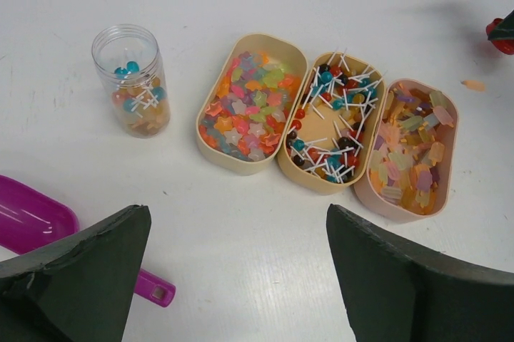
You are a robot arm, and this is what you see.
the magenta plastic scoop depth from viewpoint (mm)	293
